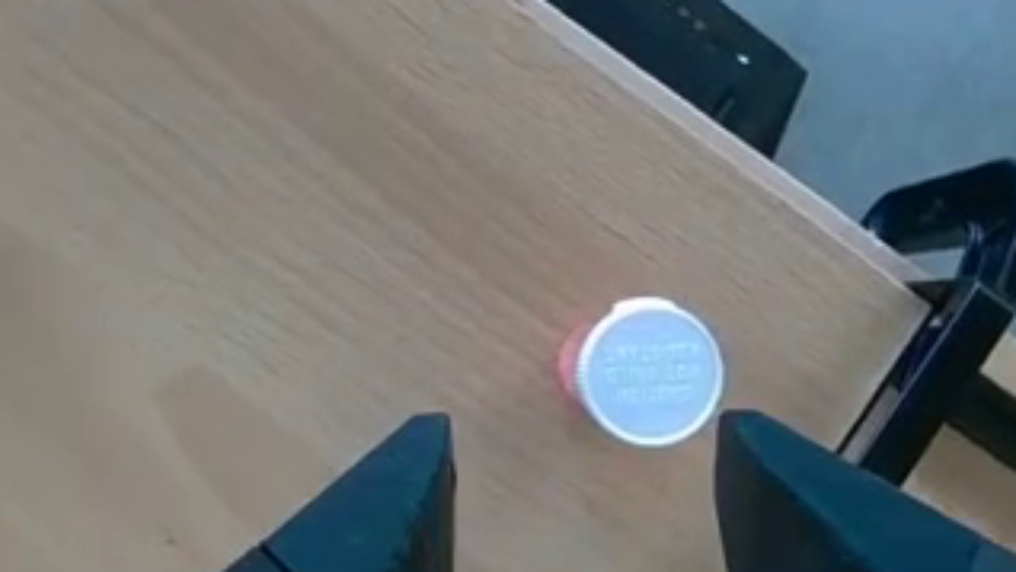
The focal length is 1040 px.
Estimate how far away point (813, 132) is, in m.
1.247
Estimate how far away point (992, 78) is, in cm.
126.8
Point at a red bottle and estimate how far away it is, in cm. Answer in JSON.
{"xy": [650, 375], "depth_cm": 18.9}
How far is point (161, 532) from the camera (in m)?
0.243
